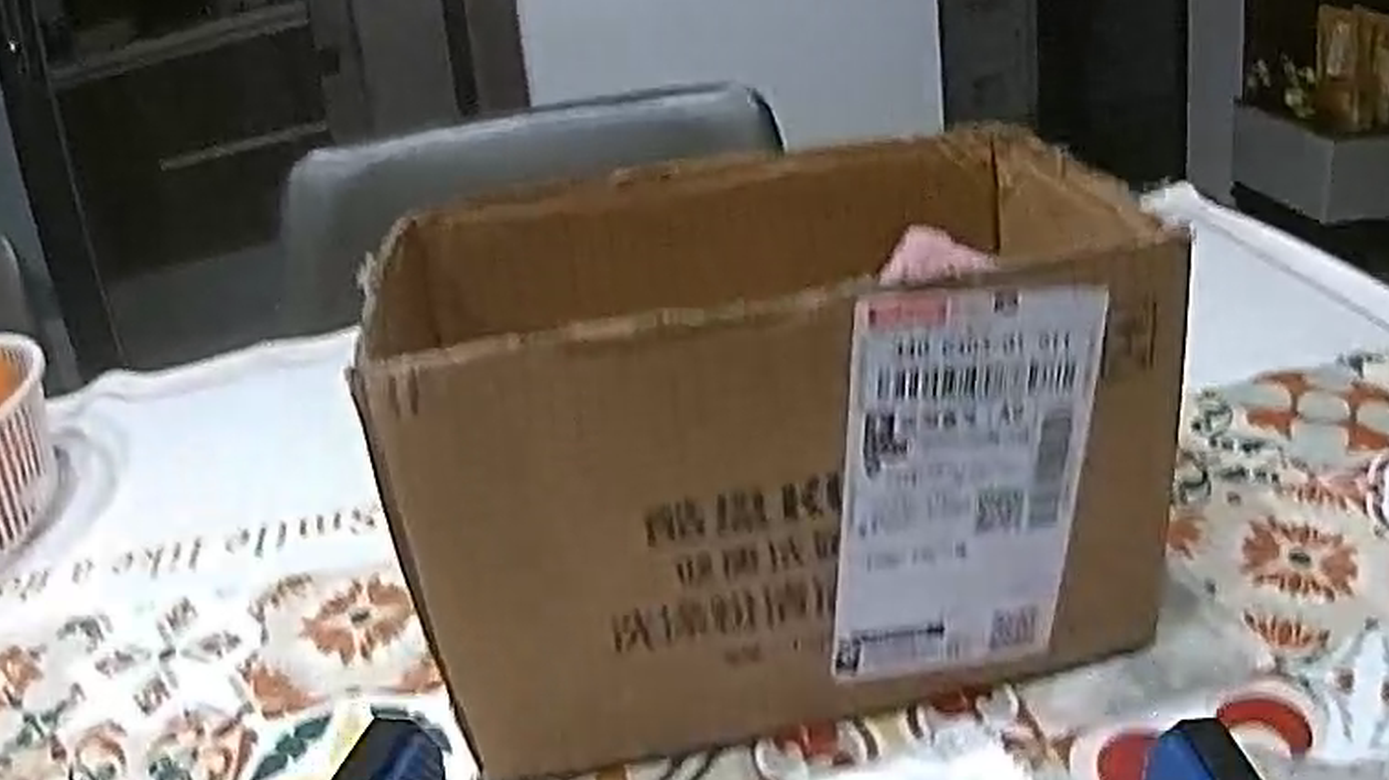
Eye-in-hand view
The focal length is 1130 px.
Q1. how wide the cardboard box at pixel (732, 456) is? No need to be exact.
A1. 23 centimeters or so.

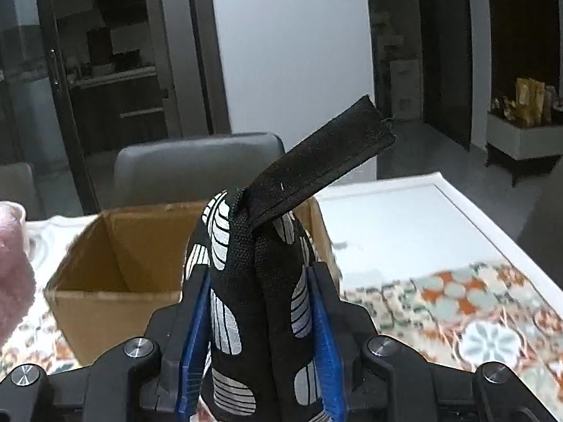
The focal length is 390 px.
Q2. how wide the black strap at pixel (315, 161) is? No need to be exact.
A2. 1 centimeter or so.

